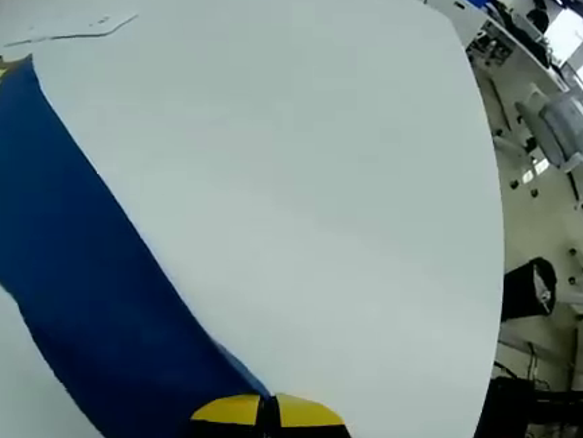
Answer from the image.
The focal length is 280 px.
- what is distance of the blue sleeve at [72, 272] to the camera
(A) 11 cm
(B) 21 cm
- A
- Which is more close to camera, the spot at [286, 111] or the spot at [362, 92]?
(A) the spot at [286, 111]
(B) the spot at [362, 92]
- A
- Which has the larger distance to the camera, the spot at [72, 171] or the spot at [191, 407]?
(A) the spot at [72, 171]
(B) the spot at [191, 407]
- A
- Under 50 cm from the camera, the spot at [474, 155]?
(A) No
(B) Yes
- B
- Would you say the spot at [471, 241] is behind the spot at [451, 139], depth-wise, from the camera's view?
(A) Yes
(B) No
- B
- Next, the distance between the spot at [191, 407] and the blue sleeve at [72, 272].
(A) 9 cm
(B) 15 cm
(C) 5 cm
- A
